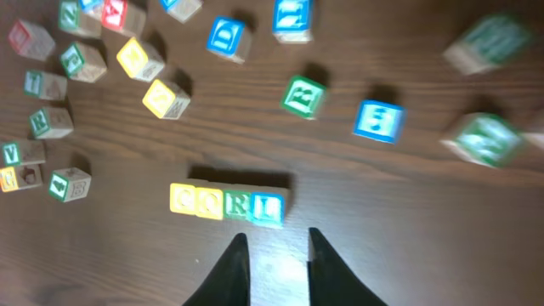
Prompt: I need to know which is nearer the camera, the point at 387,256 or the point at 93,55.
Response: the point at 387,256

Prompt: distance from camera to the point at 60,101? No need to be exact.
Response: roughly 36 centimeters

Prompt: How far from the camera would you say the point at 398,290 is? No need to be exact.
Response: roughly 26 centimeters

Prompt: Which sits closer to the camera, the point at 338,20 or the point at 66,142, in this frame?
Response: the point at 338,20

